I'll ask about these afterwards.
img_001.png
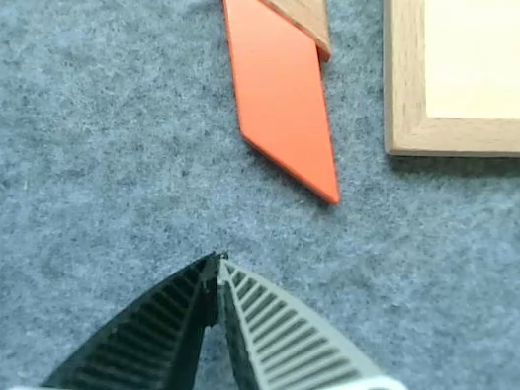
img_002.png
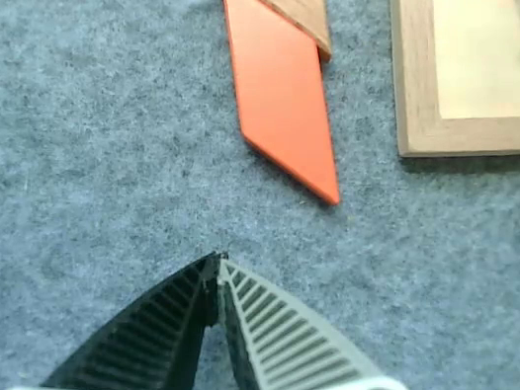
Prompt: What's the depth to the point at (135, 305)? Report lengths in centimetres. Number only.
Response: 10.3

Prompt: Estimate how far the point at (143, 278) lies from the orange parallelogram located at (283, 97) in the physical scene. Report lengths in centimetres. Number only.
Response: 6.8

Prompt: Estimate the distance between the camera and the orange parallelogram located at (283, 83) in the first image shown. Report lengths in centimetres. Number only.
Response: 12.9

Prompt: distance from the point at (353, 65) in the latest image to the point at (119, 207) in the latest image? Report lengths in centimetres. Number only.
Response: 8.4

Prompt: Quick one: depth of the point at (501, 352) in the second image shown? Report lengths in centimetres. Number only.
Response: 13.3

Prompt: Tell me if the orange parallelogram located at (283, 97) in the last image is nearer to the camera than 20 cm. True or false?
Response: True

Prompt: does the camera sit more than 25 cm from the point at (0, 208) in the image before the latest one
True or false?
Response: False

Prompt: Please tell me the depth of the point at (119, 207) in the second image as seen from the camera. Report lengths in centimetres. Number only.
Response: 13.4

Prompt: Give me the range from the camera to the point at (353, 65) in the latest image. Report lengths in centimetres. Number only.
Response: 14.0

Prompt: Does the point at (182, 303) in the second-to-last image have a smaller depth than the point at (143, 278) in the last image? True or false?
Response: True

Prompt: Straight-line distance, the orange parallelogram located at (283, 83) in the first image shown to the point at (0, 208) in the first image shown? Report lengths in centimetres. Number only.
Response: 9.2

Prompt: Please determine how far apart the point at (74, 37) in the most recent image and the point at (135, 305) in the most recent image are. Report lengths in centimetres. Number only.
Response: 8.7

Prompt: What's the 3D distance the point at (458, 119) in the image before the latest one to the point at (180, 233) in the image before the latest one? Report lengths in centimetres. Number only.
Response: 8.8

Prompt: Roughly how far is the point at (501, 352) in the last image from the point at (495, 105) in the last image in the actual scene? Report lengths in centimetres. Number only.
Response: 7.3

